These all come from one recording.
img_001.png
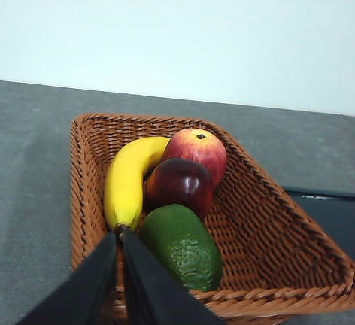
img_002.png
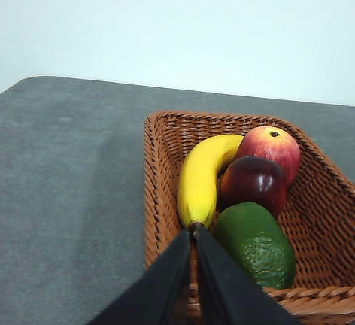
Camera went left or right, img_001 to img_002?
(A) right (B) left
B
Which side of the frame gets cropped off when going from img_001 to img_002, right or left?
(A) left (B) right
B
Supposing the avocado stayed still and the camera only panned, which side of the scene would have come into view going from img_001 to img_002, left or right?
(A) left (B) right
A
